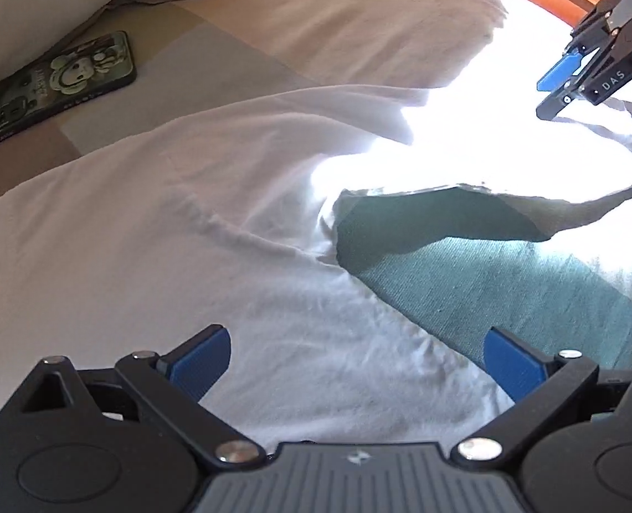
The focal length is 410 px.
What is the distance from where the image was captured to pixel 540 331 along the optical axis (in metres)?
0.241

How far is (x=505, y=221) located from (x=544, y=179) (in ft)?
0.199

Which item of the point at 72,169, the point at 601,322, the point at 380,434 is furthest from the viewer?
the point at 72,169

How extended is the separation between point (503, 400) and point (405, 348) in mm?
72

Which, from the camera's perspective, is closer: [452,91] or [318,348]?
[318,348]

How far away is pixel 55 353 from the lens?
8.60 inches

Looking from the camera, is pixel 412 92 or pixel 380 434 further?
pixel 412 92

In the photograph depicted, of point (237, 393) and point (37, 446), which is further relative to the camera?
point (237, 393)

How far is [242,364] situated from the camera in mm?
227

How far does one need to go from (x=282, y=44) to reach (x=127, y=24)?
0.561ft

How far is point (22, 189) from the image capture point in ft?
0.828

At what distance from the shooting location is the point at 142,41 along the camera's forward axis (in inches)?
13.07

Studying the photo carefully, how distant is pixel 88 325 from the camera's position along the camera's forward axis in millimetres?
228

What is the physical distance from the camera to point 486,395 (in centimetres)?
22.4

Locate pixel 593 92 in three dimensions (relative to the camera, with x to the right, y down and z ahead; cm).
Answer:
(19.8, -11.7, 23.1)

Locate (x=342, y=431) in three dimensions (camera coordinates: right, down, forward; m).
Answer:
(0.013, 0.098, 0.216)

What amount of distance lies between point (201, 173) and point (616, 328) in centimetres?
32.0

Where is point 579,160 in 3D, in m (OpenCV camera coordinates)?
(0.226, -0.082, 0.297)

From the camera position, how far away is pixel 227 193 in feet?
0.874

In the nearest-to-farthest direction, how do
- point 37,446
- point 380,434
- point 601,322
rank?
point 37,446 → point 380,434 → point 601,322

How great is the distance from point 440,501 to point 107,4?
1.611 ft

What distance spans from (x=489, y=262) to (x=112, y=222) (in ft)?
0.835

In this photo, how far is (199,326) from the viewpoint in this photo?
233mm
